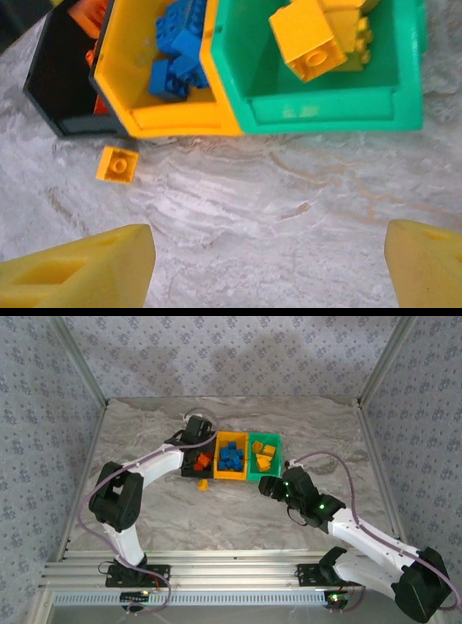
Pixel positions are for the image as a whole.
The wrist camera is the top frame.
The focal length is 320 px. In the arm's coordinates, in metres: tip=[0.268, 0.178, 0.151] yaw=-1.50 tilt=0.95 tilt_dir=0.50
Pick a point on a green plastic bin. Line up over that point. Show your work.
Green plastic bin: at (331, 111)
Spot straight below the gripper: (377, 241)
Error right in the image ≈ -0.008 m
Error up in the image ≈ 0.075 m
Image right, in the arm's axes = (cos(yaw), sin(yaw)) = (cos(-1.50), sin(-1.50)) = (0.071, -0.997)
Image up, in the arm's axes = (-sin(yaw), cos(yaw)) = (0.997, 0.071)
Move = error right × image right + error up × image up = -0.008 × (0.071, -0.997) + 0.075 × (0.997, 0.071) = (0.074, 0.013) m
Goal = tip + move = (0.268, 0.178) + (0.074, 0.013) = (0.342, 0.191) m
Distance to move = √(0.074² + 0.013²) = 0.075 m
Lined up already (within 0.02 m)? 0.075 ≥ 0.02, so no
